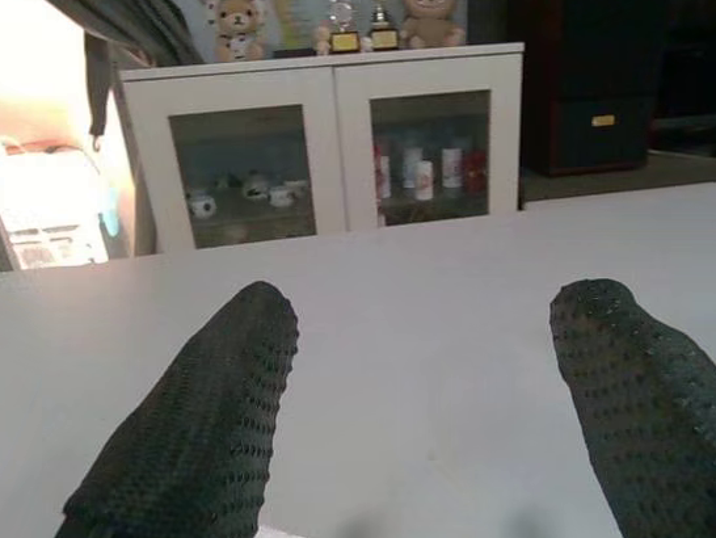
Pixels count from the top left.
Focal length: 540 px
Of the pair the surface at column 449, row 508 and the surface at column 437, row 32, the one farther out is the surface at column 437, row 32.
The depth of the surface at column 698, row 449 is 2 inches.
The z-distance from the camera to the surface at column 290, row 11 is 42 inches.
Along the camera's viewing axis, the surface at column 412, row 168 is 40 inches out.
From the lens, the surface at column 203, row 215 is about 39 inches away.
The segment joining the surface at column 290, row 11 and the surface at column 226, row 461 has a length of 45 inches.
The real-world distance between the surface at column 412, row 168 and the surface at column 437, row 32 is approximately 13 inches.
